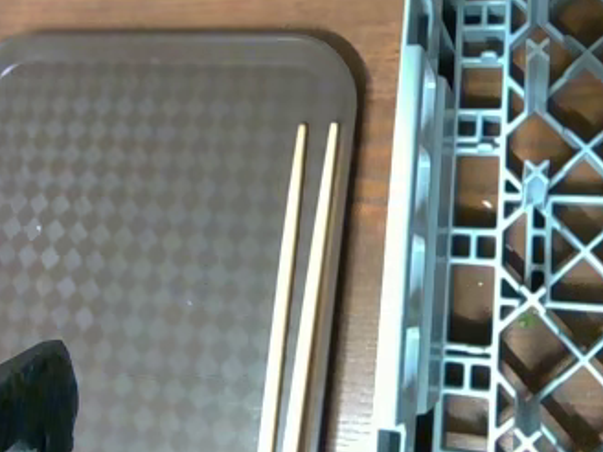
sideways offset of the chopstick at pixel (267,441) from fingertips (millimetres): left: 70
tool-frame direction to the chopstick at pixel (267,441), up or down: down
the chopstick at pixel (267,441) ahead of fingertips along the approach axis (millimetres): 168
